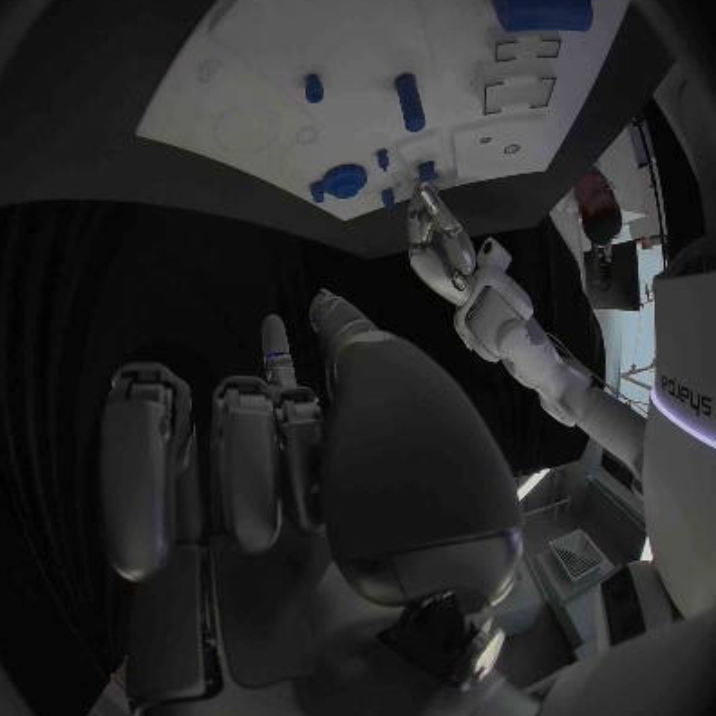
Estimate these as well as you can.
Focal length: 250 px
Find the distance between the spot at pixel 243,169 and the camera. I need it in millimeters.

229 millimeters.

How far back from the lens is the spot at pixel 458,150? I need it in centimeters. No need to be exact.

26 centimeters.

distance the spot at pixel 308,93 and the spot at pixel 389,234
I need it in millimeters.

534 millimeters.

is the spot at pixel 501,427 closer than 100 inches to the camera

Yep.

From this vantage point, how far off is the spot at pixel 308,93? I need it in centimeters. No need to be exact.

13 centimeters.

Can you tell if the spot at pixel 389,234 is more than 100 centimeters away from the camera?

Nope.

